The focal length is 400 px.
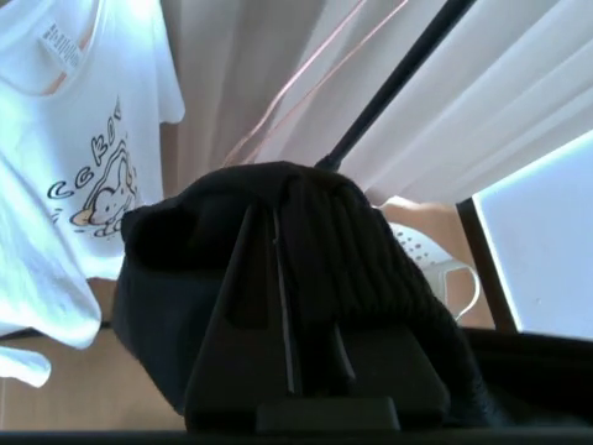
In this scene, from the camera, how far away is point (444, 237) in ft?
5.751

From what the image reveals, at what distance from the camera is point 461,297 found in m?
1.219

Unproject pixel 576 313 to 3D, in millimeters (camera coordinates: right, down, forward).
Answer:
(889, 291, 1374)

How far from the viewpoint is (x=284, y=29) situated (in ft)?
2.242

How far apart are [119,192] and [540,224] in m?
1.408

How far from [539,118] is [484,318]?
32.98 inches

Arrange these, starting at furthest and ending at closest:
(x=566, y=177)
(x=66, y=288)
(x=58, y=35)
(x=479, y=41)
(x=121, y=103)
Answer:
(x=566, y=177) > (x=479, y=41) > (x=121, y=103) > (x=66, y=288) > (x=58, y=35)

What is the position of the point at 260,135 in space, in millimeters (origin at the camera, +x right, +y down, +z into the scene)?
(-90, -206, 955)

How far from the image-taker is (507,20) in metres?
0.770

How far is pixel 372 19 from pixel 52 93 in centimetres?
56.1

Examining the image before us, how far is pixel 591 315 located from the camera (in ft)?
4.377

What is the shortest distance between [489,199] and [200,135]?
122.4 cm

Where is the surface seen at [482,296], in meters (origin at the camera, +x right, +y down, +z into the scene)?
(0.741, 0.296, 1.703)

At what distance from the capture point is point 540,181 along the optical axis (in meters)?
1.461

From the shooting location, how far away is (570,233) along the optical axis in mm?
1379

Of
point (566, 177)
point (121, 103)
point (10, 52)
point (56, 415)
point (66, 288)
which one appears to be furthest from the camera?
point (566, 177)

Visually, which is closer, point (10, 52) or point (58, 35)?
point (10, 52)

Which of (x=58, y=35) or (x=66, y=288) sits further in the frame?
(x=66, y=288)

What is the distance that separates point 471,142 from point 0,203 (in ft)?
3.981

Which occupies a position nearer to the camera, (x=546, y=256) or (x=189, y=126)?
(x=189, y=126)

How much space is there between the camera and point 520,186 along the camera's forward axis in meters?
1.533

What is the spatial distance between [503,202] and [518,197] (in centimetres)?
6.9

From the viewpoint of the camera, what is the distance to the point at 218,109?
87.2 centimetres
